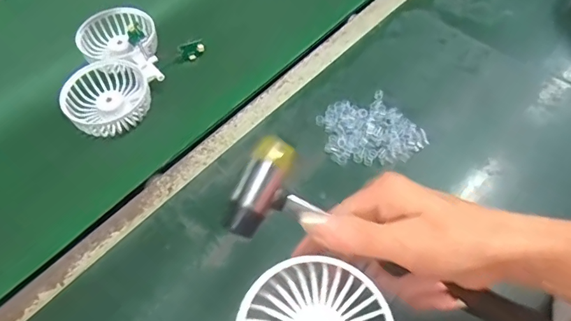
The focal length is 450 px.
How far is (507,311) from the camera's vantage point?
31.3 cm

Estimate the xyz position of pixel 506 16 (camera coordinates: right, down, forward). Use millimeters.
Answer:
(279, -181, 567)

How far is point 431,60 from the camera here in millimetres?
529

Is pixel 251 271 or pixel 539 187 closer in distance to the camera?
pixel 251 271

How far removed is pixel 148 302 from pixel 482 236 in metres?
0.261

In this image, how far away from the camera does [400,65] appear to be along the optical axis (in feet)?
1.798

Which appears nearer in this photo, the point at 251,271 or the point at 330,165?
the point at 251,271

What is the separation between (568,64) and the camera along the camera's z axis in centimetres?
52.1

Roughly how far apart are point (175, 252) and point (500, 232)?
10.13 inches

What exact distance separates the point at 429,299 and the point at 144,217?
0.259m

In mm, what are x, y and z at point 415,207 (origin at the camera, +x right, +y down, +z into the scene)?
(75, 27, 262)

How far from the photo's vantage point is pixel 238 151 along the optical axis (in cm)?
44.4

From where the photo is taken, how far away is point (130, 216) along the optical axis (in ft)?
1.360

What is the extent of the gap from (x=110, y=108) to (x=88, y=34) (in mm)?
113

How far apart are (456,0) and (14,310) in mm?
587

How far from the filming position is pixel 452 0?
0.577 meters

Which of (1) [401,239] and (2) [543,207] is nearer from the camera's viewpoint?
(1) [401,239]

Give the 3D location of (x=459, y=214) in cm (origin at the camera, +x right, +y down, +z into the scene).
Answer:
(10.0, 3.1, 25.9)

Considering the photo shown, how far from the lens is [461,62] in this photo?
1.702 feet

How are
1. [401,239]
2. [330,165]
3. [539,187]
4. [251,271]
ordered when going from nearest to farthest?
1. [401,239]
2. [251,271]
3. [330,165]
4. [539,187]

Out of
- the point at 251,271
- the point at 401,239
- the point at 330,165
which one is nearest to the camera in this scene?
the point at 401,239

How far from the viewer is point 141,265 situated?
38.4cm

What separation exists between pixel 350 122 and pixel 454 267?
226 mm
